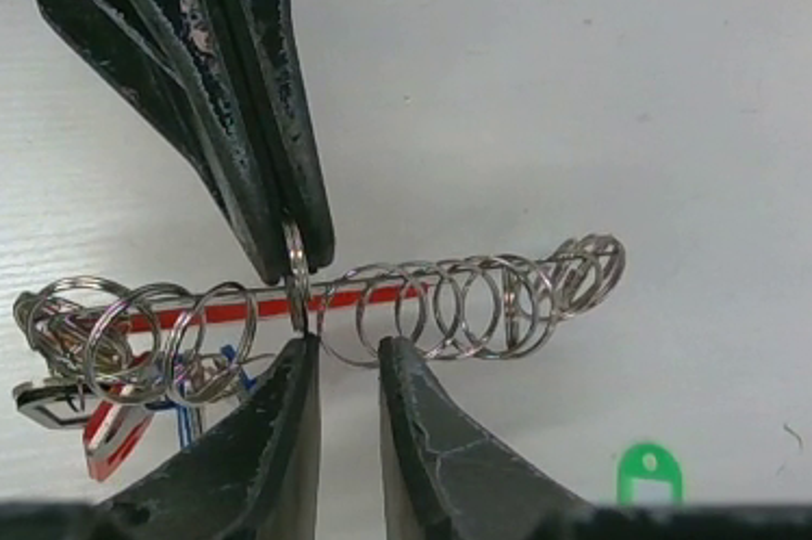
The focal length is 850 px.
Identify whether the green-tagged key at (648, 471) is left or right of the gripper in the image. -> right
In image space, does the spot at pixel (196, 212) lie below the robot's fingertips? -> no
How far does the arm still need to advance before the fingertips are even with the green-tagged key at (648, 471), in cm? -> roughly 3.8 centimetres
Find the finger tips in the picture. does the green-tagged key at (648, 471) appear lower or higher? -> lower
